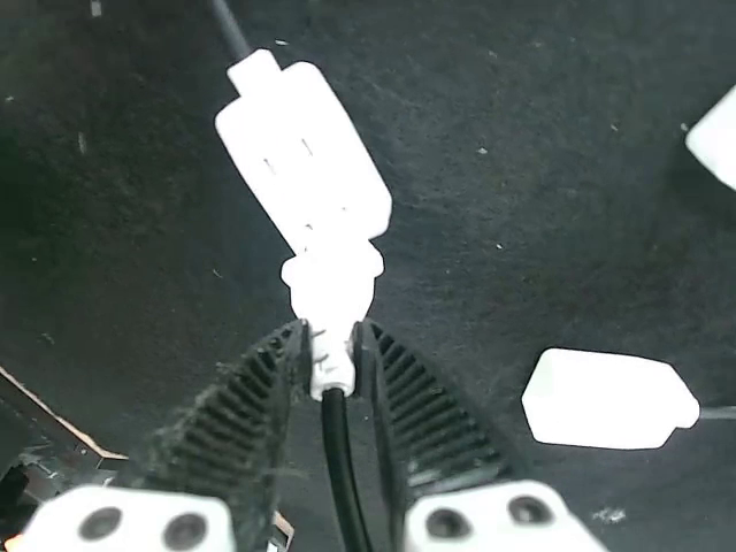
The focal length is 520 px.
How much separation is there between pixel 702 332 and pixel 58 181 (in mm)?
221

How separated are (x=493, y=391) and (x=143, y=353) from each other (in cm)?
14.1

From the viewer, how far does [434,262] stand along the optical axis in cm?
17.4

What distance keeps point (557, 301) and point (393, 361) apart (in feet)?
0.284

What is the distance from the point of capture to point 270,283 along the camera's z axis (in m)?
0.186

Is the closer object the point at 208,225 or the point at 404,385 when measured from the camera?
the point at 404,385

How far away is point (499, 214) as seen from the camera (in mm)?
162

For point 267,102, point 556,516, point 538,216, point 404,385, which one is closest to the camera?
point 556,516

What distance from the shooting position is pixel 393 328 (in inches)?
7.56

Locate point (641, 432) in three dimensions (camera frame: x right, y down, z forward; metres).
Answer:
(0.099, 0.058, 0.185)

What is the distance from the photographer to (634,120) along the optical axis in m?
0.142

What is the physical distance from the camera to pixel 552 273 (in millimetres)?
172

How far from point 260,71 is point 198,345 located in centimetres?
11.5

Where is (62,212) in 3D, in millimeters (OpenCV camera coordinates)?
(-101, -19, 178)

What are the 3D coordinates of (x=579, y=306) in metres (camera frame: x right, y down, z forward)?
(0.074, 0.013, 0.178)

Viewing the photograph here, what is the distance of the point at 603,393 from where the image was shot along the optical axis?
0.580 feet

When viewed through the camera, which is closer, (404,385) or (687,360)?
(404,385)

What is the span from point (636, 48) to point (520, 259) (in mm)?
67

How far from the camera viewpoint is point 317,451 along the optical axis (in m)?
0.236

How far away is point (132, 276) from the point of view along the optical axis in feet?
0.625

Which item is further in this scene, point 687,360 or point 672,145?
point 687,360

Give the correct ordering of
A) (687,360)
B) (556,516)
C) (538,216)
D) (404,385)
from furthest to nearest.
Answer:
(687,360) → (538,216) → (404,385) → (556,516)

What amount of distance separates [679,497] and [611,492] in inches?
1.15
